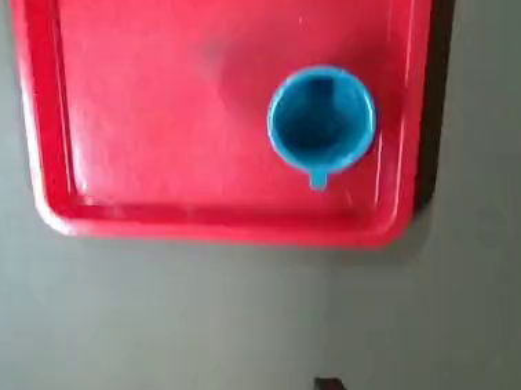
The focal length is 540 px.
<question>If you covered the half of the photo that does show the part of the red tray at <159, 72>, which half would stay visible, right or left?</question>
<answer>right</answer>
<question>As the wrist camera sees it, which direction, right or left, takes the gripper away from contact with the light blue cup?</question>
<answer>left</answer>
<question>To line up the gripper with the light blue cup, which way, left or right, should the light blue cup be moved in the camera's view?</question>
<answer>left</answer>
